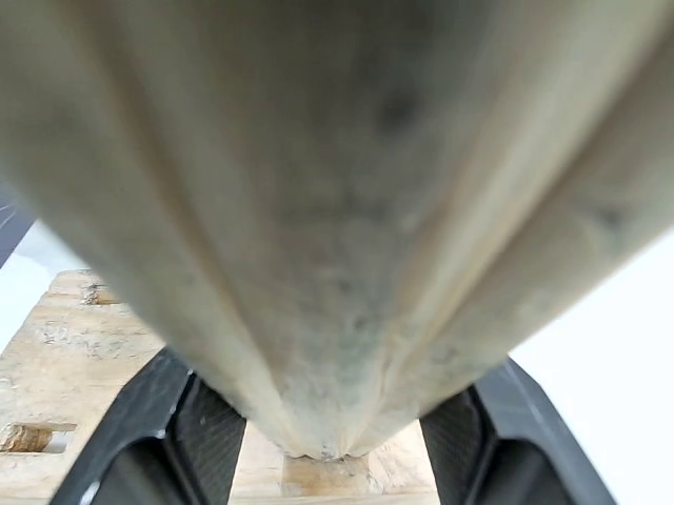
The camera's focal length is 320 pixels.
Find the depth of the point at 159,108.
0.033 m

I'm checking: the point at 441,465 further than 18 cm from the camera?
no

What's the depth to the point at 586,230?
0.041 m

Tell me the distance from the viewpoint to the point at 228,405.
0.071 m

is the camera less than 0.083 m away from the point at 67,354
no

